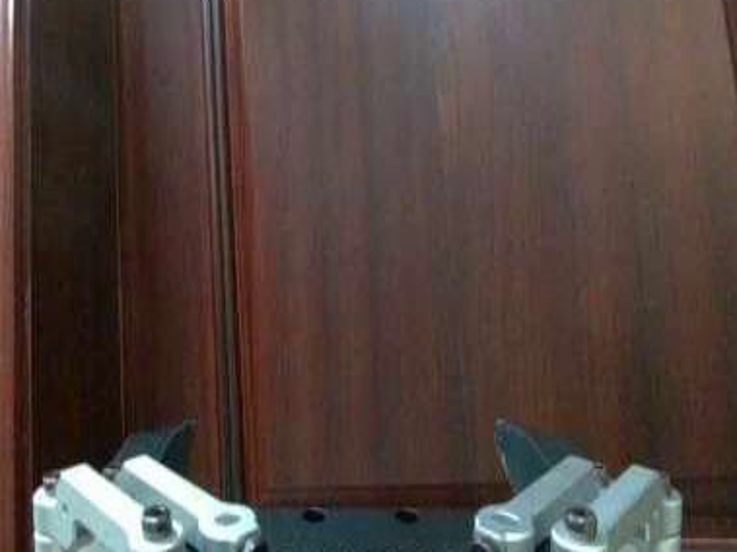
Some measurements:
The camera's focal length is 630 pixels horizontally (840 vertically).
[INFO] pixel of the dark door: (463, 105)
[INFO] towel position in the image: not in this picture
[INFO] pixel (269, 241) depth estimate (mm): 530
